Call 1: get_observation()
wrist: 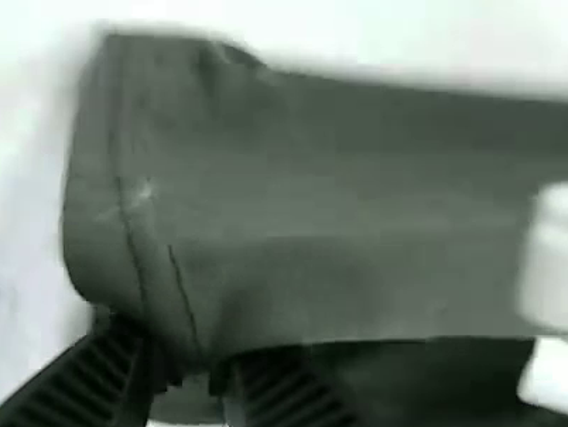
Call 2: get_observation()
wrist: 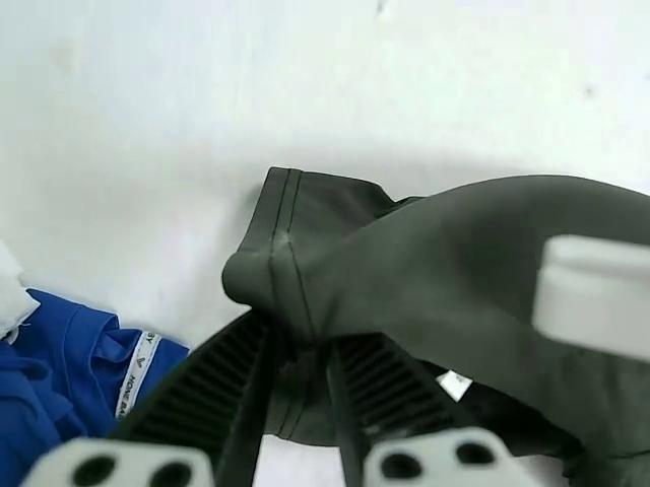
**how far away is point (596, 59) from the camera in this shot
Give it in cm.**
28.1 cm

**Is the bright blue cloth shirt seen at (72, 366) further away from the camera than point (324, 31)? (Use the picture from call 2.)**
no

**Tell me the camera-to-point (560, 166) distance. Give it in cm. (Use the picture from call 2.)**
27.3 cm

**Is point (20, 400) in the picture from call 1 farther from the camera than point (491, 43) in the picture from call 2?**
no

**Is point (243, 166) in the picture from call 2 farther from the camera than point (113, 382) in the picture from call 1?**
yes

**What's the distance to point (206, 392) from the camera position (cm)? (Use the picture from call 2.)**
9.3 cm

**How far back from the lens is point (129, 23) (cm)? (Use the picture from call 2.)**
29.0 cm

